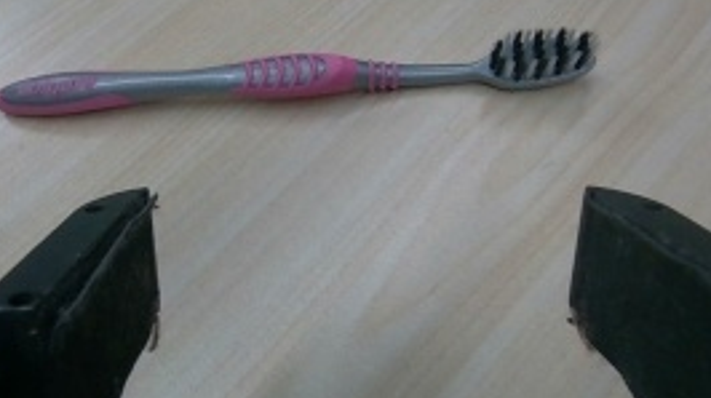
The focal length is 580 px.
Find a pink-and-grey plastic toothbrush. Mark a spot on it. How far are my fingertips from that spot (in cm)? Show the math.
Where the fingertips would meet: at (370, 217), depth ≈ 11.4 cm
Pink-and-grey plastic toothbrush: at (543, 57), depth ≈ 16.7 cm
Ahead = object depth - fingertip depth = 16.7 - 11.4 = 5.3 cm
Right of the fingertips ≈ 5.5 cm
Down from the fingertips ≈ -4.3 cm
Straight-line distance = √(ahead² + right² + down²) = √(5.3² + 5.5² + (-4.3)²) = 8.8 cm
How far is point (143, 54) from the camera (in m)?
0.20
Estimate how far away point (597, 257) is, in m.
0.09
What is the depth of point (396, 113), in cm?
17.5
